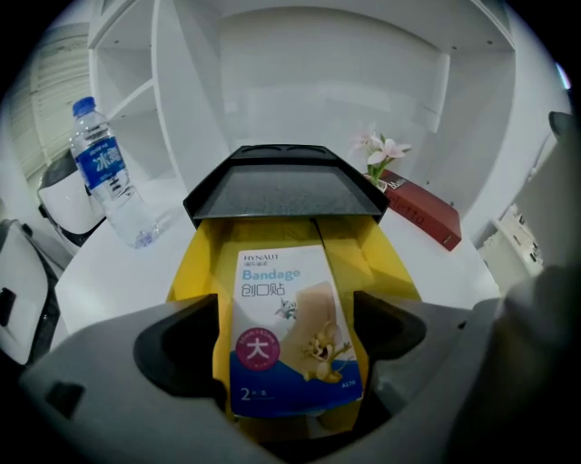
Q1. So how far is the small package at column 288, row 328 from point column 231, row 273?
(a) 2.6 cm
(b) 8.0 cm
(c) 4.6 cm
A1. b

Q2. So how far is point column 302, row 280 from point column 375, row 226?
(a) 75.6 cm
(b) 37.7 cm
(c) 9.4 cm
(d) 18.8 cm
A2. c

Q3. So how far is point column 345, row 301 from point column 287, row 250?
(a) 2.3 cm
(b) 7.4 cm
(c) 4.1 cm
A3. b

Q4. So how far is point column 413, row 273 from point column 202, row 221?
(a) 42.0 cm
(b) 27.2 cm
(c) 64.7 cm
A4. b

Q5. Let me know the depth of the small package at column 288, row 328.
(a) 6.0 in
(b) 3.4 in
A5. b

